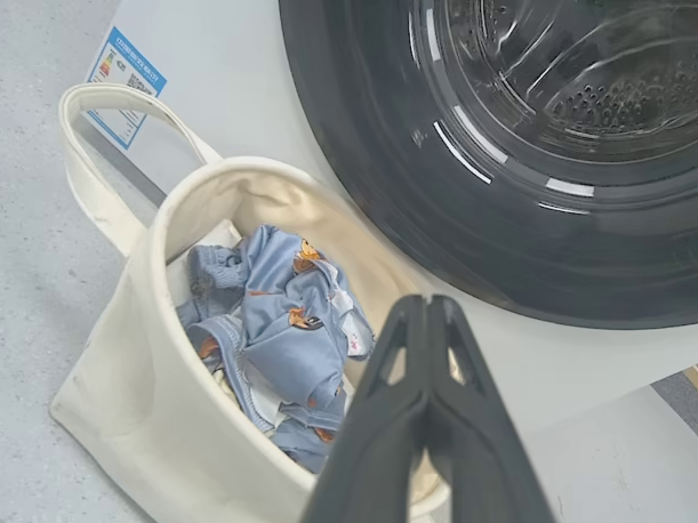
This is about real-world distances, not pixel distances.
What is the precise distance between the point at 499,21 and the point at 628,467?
87.0 cm

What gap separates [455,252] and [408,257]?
0.233 ft

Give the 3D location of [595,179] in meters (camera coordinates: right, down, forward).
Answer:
(0.211, -0.070, 0.456)

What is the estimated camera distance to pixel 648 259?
0.42 m

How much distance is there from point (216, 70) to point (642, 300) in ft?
1.41

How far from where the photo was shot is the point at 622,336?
504mm

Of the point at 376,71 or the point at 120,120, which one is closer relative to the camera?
the point at 376,71

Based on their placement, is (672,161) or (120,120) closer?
(672,161)

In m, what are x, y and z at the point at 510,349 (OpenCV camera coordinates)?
(0.168, 0.094, 0.571)

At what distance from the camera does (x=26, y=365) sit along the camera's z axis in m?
0.52

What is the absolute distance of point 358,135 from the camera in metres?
0.47

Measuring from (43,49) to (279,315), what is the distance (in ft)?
1.64

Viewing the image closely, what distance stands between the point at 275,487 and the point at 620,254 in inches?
12.28

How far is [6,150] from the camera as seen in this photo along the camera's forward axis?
0.61m

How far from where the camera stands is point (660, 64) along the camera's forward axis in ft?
1.31

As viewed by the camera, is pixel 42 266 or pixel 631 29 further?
pixel 42 266

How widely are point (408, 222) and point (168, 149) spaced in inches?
10.97

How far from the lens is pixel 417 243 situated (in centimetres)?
49.9

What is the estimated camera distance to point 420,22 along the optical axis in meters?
0.45

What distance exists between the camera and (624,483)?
0.93m

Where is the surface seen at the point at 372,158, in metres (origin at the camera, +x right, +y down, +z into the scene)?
(0.021, -0.087, 0.478)
